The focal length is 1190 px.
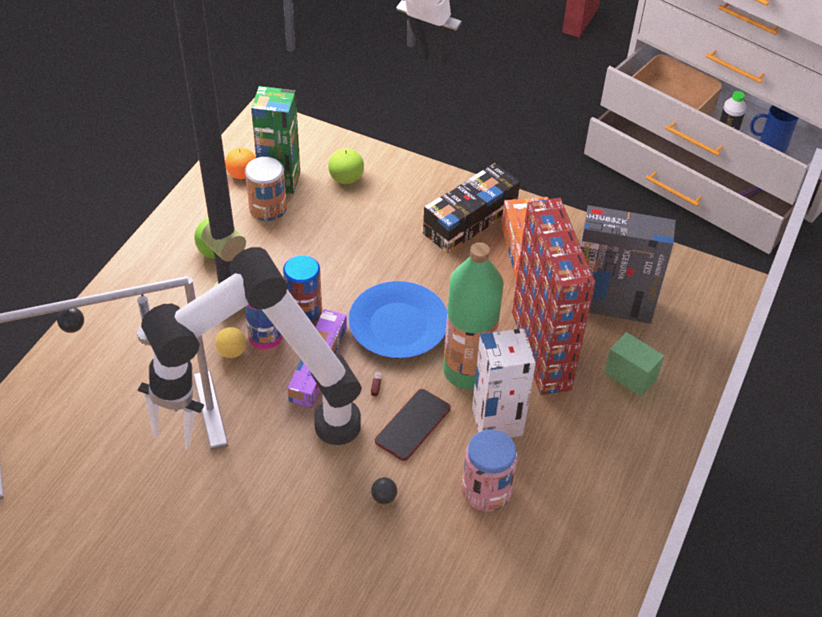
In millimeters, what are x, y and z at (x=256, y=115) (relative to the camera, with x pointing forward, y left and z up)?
(2251, 292, 365)

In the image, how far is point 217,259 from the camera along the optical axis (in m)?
2.094

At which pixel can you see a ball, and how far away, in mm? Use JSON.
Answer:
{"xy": [230, 342], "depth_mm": 2082}

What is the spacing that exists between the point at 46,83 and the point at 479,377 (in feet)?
7.185

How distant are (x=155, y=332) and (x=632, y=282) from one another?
907 millimetres

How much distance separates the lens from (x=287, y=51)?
3729 millimetres

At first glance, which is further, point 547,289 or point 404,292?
point 404,292

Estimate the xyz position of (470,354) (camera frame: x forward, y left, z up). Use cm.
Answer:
(201.6, -10.1, -7.8)

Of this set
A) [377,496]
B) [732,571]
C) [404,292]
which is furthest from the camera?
[732,571]

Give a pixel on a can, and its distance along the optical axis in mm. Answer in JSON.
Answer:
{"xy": [305, 284], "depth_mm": 2089}

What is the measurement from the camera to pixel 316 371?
185.4 centimetres

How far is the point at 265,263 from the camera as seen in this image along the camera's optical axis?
1.640 meters

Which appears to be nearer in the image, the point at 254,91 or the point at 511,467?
the point at 511,467

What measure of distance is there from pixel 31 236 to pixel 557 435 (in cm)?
176.2

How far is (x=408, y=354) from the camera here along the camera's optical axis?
2113mm

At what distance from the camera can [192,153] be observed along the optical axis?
3413 millimetres

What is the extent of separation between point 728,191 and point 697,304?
101.7 centimetres

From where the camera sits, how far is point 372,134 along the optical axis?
3.488 m

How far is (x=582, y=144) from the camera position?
11.433 ft
